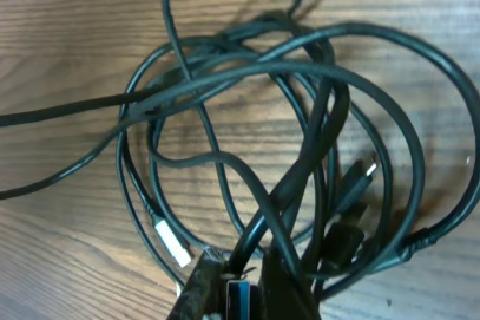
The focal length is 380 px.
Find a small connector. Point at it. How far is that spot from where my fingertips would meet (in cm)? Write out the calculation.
Where the fingertips would meet: pixel (252, 272), depth: about 9.5 cm
Small connector: pixel (179, 252), depth: about 22.1 cm
Forward = object depth - fingertip depth = 22.1 - 9.5 = 12.6 cm
Right of the fingertips: about -4.2 cm
Down from the fingertips: about 3.5 cm
Distance = sqrt(forward^2 + right^2 + down^2) = sqrt(12.6^2 + (-4.2)^2 + 3.5^2) = 13.7 cm
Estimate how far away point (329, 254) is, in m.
0.15
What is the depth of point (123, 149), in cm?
23.3
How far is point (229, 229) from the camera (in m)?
0.21
